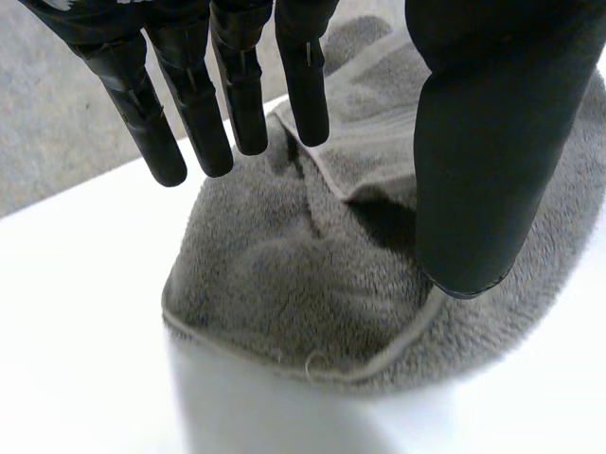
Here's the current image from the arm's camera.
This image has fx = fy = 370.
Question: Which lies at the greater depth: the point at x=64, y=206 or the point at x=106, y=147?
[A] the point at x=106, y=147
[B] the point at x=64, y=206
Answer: A

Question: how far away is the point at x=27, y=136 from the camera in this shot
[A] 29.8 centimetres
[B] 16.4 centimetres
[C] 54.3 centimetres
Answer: C

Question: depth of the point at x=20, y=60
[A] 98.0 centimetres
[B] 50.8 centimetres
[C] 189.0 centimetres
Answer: B

